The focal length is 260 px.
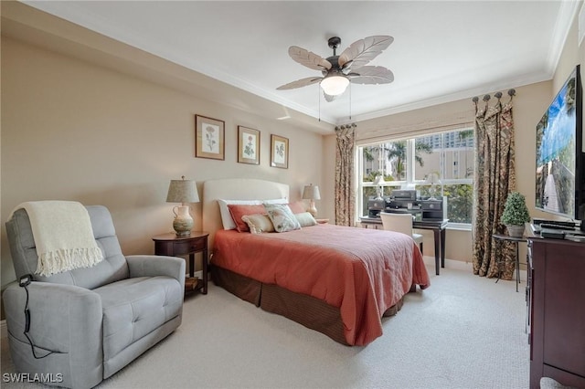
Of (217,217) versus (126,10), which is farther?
(217,217)

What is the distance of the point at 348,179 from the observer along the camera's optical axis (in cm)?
497

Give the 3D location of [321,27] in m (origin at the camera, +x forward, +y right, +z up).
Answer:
(2.30, 0.26, 1.48)

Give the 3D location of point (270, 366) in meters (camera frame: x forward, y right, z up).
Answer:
(1.72, -0.15, -1.14)

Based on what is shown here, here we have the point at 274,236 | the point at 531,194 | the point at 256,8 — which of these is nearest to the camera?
the point at 256,8

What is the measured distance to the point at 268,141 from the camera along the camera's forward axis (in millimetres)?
4285

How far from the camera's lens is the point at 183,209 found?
287cm

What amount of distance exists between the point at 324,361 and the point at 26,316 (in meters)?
1.86

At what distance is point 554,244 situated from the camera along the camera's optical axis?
53.7 inches

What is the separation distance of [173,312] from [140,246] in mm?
1190

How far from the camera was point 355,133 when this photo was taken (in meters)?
4.92

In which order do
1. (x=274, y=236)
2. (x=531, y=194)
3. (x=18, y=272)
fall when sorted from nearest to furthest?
1. (x=18, y=272)
2. (x=274, y=236)
3. (x=531, y=194)

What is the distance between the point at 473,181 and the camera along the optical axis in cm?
364

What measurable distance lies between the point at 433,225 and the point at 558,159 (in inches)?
79.3

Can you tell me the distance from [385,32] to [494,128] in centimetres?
222

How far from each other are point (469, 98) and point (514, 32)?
143cm

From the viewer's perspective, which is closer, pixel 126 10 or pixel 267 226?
pixel 126 10

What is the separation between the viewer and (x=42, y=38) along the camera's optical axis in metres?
2.10

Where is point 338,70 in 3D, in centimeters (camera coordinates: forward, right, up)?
(230, 41, 110)

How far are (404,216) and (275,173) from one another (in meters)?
2.14

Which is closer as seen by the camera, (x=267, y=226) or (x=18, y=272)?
(x=18, y=272)

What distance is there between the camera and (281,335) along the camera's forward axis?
209 cm

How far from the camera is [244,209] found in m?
3.30
